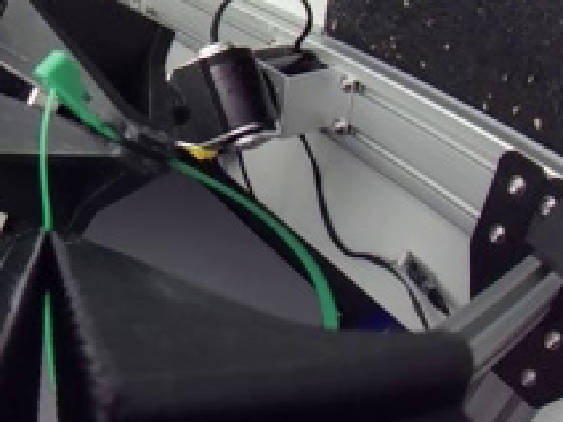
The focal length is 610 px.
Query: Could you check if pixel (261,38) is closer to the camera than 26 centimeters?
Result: no
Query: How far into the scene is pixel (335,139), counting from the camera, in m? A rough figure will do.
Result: 0.55 meters
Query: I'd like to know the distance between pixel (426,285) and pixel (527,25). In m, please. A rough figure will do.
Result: 0.24 meters
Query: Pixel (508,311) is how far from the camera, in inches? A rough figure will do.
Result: 12 inches
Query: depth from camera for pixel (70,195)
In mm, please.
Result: 157 millimeters
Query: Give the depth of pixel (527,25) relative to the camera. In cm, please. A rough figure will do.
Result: 39 centimeters
